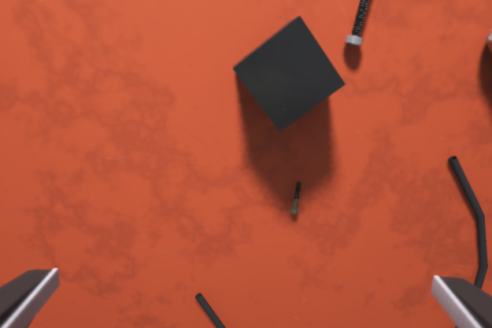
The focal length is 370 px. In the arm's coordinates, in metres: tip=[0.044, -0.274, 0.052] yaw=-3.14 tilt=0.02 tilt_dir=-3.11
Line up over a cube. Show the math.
Cube: at (289, 74)
Where the gripper would land: (242, 164)
Gap right in the image ≈ 0.020 m
Gap up in the image ≈ 0.054 m
Image right, in the arm's axes = (cos(yaw), sin(yaw)) = (cos(-3.14), sin(-3.14)) = (-1.000, -0.002)
Image up, in the arm's axes = (-sin(yaw), cos(yaw)) = (0.002, -1.000)
Move = gap right × image right + gap up × image up = 0.020 × (-1.000, -0.002) + 0.054 × (0.002, -1.000) = (-0.020, -0.054) m
Goal = tip + move = (0.044, -0.274) + (-0.020, -0.054) = (0.024, -0.328) m
Length of the move = √((-0.020)² + (-0.054)²) = 0.058 m
Lined up before the move (within 0.02 m)? 0.058 ≥ 0.02, so no
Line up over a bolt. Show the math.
Bolt: at (296, 198)
Where the gripper would land: (242, 164)
Gap right in the image ≈ 0.033 m
Gap up in the image ≈ -0.020 m
Image right, in the arm's axes = (cos(yaw), sin(yaw)) = (cos(-3.14), sin(-3.14)) = (-1.000, -0.002)
Image up, in the arm's axes = (-sin(yaw), cos(yaw)) = (0.002, -1.000)
Move = gap right × image right + gap up × image up = 0.033 × (-1.000, -0.002) + (-0.020) × (0.002, -1.000) = (-0.033, 0.020) m
Goal = tip + move = (0.044, -0.274) + (-0.033, 0.020) = (0.011, -0.254) m
Length of the move = √((-0.033)² + 0.020²) = 0.039 m
Lined up before the move (within 0.02 m)? 0.039 ≥ 0.02, so no
